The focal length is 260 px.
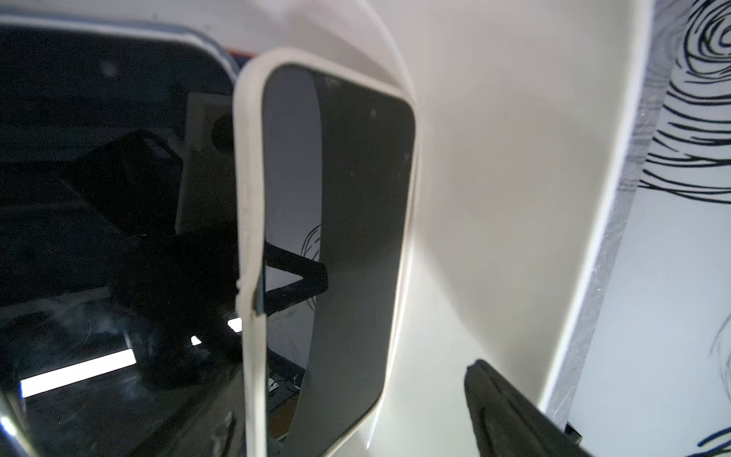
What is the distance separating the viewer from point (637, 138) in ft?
0.822

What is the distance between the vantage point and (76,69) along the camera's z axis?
0.064m

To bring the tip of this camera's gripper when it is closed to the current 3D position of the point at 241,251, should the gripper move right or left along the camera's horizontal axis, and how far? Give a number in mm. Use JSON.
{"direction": "left", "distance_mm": 33}

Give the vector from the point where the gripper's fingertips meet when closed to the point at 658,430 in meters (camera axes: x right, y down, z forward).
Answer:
(0.397, 0.199, 0.242)

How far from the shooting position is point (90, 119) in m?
0.068

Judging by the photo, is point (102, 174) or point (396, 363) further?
point (396, 363)

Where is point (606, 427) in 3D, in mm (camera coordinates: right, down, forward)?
(376, 282, 387)

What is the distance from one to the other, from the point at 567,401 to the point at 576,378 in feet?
0.112

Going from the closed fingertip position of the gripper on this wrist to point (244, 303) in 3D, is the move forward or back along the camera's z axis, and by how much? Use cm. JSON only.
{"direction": "back", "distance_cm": 2.2}

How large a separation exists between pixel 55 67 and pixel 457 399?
19.6 centimetres

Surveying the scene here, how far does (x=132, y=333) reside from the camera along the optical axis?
0.086 meters

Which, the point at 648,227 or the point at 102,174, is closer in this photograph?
the point at 102,174

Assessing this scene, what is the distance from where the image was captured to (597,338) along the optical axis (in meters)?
0.378

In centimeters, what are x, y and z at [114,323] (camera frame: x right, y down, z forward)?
(-8.0, 2.9, 8.4)

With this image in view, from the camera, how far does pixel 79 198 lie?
0.073 meters

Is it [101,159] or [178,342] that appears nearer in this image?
[101,159]

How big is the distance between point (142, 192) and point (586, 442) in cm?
64.3

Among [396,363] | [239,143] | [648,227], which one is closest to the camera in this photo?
[239,143]

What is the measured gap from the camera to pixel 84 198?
0.073 m

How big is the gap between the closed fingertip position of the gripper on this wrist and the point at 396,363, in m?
0.080

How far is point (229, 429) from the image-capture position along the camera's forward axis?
0.268 feet

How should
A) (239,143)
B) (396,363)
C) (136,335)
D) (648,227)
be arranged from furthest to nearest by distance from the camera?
(648,227) → (396,363) → (136,335) → (239,143)

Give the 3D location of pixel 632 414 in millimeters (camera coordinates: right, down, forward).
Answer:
(385, 244, 359)

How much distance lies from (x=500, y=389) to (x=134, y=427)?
0.129 m

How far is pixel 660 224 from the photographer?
1.027 feet
